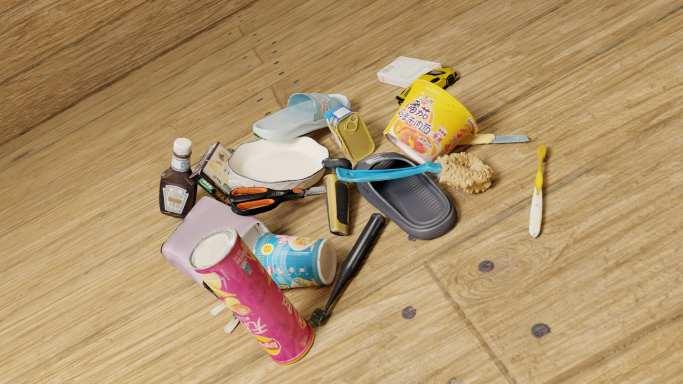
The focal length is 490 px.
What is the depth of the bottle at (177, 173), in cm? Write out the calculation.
Edge pixels: (184, 138), (174, 217)
True size across the line of sight ~ 17.4 cm
Apparent size = sqrt((184 - 174)**2 + (217 - 138)**2) = 80 px
Distance = focal length * true size / apparent size = 490 * 17.4 / 80 = 106.6 cm
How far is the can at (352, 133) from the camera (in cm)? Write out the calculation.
Edge pixels: (335, 105), (365, 157)
True size across the line of sight ~ 12.3 cm
Apparent size = sqrt((365 - 335)**2 + (157 - 105)**2) = 60 px
Distance = focal length * true size / apparent size = 490 * 12.3 / 60 = 100.5 cm
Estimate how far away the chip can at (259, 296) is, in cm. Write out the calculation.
Edge pixels: (203, 236), (300, 358)
True size across the line of sight ~ 20.6 cm
Apparent size = sqrt((300 - 203)**2 + (358 - 236)**2) = 156 px
Distance = focal length * true size / apparent size = 490 * 20.6 / 156 = 64.7 cm
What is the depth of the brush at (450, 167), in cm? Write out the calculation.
Edge pixels: (335, 168), (490, 181)
True size across the line of sight ~ 24.2 cm
Apparent size = sqrt((490 - 335)**2 + (181 - 168)**2) = 156 px
Distance = focal length * true size / apparent size = 490 * 24.2 / 156 = 76.0 cm
